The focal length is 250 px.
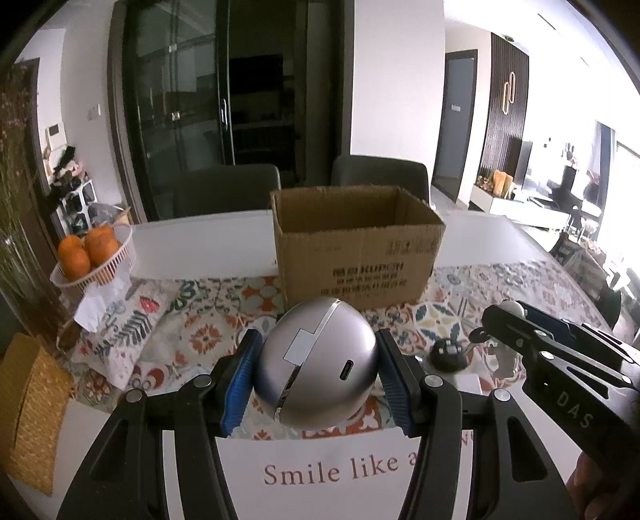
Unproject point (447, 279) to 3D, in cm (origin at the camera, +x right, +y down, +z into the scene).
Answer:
(26.5, 1.4, 45.0)

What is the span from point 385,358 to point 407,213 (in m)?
0.365

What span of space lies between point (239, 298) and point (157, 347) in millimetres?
167

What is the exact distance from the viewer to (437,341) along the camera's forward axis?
0.310 meters

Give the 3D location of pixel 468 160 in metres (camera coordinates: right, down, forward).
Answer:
(1.818, -1.347, 2.332)

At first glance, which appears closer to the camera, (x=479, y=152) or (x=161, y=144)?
(x=161, y=144)

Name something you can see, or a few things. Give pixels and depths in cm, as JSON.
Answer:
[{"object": "patterned cloth", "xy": [200, 320], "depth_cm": 36.5}, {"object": "table", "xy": [207, 236], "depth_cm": 57.0}, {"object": "open cardboard box", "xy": [356, 249], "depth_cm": 29.8}, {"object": "silver ball-shaped gadget", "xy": [318, 362], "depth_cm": 9.0}]

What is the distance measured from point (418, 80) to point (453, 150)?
2.556 m

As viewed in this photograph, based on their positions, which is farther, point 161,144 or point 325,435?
point 161,144

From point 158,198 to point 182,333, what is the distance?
1.640 meters

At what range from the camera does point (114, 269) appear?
389 millimetres

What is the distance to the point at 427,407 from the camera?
6.7 centimetres

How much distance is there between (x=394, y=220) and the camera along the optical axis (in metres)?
0.450

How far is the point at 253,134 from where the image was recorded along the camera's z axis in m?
2.068

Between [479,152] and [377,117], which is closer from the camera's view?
[377,117]

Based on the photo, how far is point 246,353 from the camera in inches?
3.72

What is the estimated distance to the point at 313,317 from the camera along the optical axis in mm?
103

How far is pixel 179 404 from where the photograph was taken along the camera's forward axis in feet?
0.200
